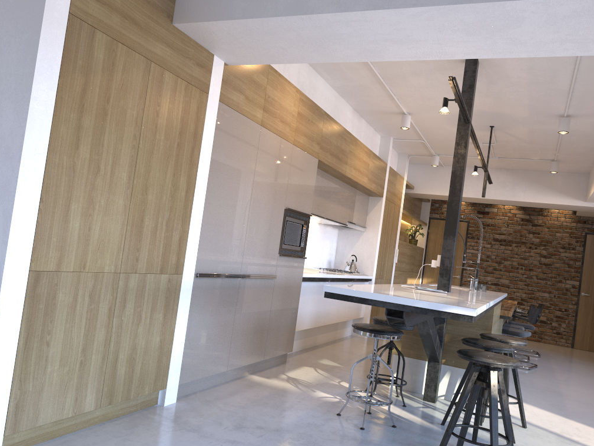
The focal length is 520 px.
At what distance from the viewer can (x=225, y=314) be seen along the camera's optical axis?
382 cm

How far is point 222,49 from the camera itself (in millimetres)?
3267

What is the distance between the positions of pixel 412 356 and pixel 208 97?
2.78 meters

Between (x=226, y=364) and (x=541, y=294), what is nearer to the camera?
(x=226, y=364)

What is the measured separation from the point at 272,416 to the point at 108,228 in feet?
5.27

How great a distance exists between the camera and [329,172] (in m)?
5.80

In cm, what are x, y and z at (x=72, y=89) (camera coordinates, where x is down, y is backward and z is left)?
(-61, -240, 103)

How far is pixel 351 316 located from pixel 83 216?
15.6 feet

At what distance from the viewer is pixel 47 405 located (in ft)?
8.00

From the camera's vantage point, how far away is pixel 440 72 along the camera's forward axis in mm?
4786

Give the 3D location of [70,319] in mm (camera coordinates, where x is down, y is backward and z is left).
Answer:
(466, -2514, 1094)

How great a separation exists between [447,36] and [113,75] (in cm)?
169

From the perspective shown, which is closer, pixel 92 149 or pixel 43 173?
pixel 43 173

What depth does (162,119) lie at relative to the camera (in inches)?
117

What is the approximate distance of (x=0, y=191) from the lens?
2.23m

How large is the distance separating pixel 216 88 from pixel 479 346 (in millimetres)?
2436

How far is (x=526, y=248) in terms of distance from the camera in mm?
9939

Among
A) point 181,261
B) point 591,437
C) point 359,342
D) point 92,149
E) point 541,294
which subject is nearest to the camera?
point 92,149

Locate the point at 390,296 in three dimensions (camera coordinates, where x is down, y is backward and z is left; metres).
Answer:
(0.39, -2.76, -0.49)

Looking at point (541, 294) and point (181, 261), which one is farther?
point (541, 294)

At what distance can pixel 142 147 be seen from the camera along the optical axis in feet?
9.37

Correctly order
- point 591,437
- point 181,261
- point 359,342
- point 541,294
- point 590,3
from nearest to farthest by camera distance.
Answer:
1. point 590,3
2. point 181,261
3. point 591,437
4. point 359,342
5. point 541,294

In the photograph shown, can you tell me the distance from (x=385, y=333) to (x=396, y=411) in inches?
33.0
